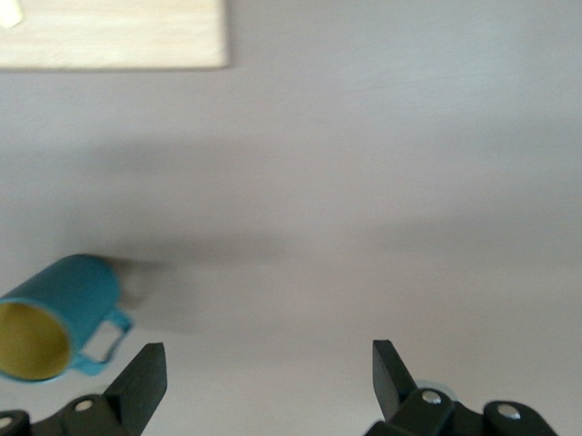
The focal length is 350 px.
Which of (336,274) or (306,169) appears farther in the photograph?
(336,274)

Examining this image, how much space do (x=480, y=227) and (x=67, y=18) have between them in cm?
42.5

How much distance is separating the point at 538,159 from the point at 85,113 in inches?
17.13

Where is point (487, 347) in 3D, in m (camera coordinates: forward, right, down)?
(0.404, 0.225, 0.149)

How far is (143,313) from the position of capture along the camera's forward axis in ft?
1.249

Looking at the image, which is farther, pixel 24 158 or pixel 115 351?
pixel 115 351

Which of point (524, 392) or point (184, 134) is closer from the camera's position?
point (184, 134)

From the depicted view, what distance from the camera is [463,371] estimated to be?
413mm

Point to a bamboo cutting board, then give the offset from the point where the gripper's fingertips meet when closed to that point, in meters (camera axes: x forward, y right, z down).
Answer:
(109, 37), offset (0.131, -0.145, -0.214)

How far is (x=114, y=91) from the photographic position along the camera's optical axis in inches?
12.46

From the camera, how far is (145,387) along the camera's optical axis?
0.129 m

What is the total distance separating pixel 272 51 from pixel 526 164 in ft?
0.878

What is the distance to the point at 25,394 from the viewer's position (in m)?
0.398

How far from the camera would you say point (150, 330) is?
388 millimetres

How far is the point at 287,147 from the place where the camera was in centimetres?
33.5

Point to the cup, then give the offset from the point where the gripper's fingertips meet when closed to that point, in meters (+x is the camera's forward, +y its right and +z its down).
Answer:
[55, 313], offset (0.106, -0.174, 0.014)

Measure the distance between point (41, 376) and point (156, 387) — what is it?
220 mm

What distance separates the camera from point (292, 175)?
34.3 centimetres

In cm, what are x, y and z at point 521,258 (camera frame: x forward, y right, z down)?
(37.2, 24.4, 4.2)
